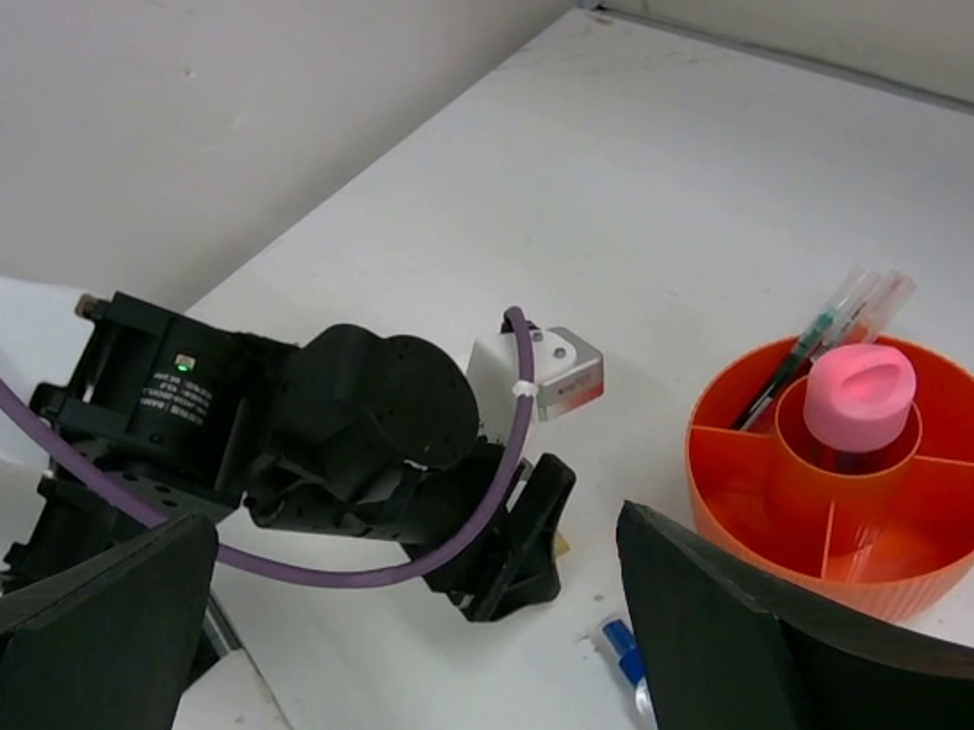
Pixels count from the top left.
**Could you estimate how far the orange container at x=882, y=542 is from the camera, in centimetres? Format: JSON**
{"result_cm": 38.4}

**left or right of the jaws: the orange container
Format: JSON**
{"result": "right"}

